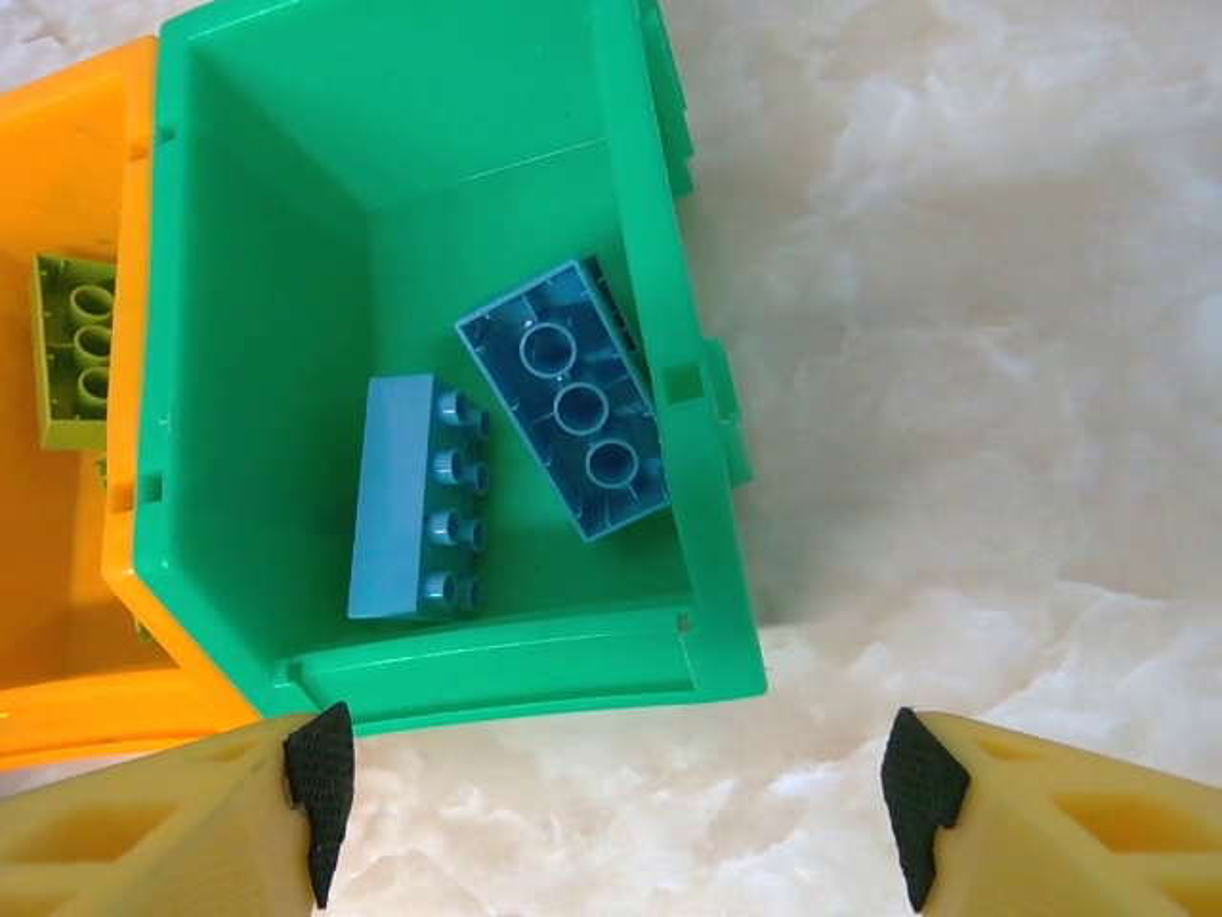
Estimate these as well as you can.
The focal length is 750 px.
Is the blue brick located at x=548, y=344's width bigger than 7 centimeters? no
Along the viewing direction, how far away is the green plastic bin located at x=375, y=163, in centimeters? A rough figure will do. about 23 centimeters
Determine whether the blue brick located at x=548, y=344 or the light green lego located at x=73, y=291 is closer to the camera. the blue brick
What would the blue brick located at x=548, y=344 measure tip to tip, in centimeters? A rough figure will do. about 6 centimeters
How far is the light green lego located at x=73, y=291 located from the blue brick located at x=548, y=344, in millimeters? about 183 millimeters
